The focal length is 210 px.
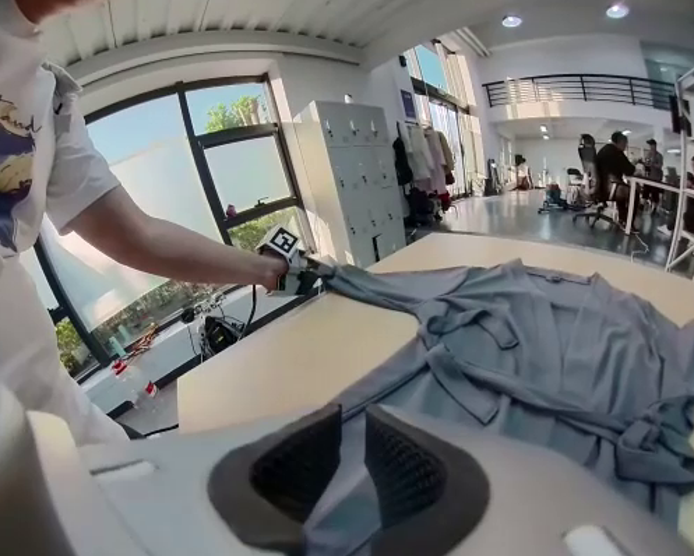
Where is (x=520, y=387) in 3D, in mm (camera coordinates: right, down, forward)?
(196, 118, 175)

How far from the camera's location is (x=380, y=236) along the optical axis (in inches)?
90.75

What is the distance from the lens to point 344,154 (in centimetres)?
183.9

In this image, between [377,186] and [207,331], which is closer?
[207,331]

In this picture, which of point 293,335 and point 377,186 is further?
point 377,186

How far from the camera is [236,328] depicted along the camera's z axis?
179.0cm

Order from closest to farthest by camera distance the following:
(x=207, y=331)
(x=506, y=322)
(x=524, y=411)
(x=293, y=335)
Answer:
1. (x=524, y=411)
2. (x=506, y=322)
3. (x=293, y=335)
4. (x=207, y=331)

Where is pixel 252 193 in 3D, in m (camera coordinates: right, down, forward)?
(-0.999, -0.910, 2.078)

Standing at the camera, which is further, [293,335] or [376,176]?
[376,176]

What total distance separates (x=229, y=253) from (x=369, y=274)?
34.1 cm

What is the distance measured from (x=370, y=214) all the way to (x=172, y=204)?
1.95 m

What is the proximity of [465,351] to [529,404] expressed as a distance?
0.367 ft

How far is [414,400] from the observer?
215 millimetres

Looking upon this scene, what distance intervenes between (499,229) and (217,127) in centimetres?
338.0

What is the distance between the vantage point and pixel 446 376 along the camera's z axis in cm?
23.0

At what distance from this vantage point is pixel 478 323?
303mm

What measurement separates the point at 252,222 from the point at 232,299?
86.7cm

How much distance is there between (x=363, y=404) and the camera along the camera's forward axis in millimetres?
224

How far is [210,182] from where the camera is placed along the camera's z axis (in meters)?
1.75

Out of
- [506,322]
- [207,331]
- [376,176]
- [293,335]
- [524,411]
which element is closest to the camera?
[524,411]

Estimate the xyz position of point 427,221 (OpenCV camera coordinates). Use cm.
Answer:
(125.0, -89.8, 313.0)

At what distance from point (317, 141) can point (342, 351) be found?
199.4 centimetres

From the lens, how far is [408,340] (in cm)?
32.1
